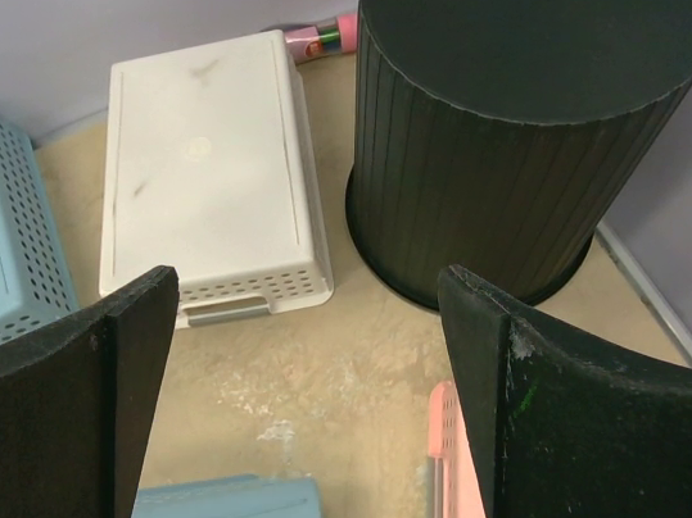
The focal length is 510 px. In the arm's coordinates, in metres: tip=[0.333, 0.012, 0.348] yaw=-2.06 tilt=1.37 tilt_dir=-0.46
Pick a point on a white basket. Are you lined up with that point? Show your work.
White basket: pixel (213, 196)
Where the gripper would land, going straight down: (367, 410)
Gap right in the image: about -0.123 m
Gap up in the image: about 0.175 m
Image right, in the arm's axes = (cos(yaw), sin(yaw)) = (cos(-2.06), sin(-2.06)) = (-0.470, -0.883)
Image up, in the arm's axes = (-sin(yaw), cos(yaw)) = (0.883, -0.470)
Move = gap right * image right + gap up * image up = -0.123 * (-0.470, -0.883) + 0.175 * (0.883, -0.470) = (0.212, 0.026) m
Goal = tip + move = (0.333, 0.012) + (0.212, 0.026) = (0.545, 0.038) m
Distance to move = sqrt(0.212^2 + 0.026^2) = 0.214 m
Lined up (within 0.02 m)? 0.214 >= 0.02, so no
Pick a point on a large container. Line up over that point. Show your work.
Large container: pixel (536, 40)
Where the gripper would land, going straight down: (367, 410)
Gap right in the image: about 0.107 m
Gap up in the image: about 0.140 m
Image right, in the arm's axes = (cos(yaw), sin(yaw)) = (cos(-2.06), sin(-2.06)) = (-0.470, -0.883)
Image up, in the arm's axes = (-sin(yaw), cos(yaw)) = (0.883, -0.470)
Move = gap right * image right + gap up * image up = 0.107 * (-0.470, -0.883) + 0.140 * (0.883, -0.470) = (0.073, -0.160) m
Goal = tip + move = (0.333, 0.012) + (0.073, -0.160) = (0.406, -0.148) m
Distance to move = sqrt(0.073^2 + (-0.160)^2) = 0.176 m
Lined up already (within 0.02 m)? 0.176 >= 0.02, so no
